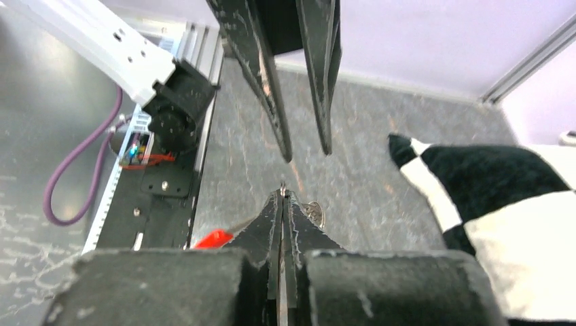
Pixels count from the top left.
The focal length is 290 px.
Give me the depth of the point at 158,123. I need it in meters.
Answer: around 0.381 meters
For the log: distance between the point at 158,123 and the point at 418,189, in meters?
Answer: around 0.459 meters
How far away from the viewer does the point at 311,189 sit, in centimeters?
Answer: around 50.3 centimeters
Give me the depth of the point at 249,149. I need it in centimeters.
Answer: around 51.6 centimeters
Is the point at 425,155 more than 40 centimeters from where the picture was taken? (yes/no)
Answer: yes
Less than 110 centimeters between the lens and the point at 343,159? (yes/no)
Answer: yes
